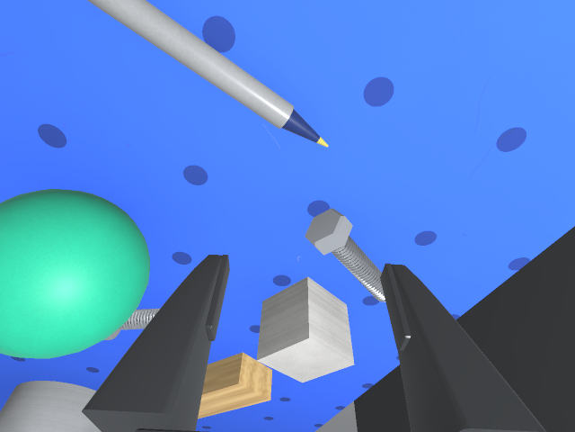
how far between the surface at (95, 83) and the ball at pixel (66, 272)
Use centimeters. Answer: 6.7 cm
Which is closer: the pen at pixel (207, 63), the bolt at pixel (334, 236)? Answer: the pen
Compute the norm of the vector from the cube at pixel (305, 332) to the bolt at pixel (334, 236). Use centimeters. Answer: 5.6 cm
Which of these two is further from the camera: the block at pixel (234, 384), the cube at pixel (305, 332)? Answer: the block
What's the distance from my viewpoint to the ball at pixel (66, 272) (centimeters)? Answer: 10.7 cm
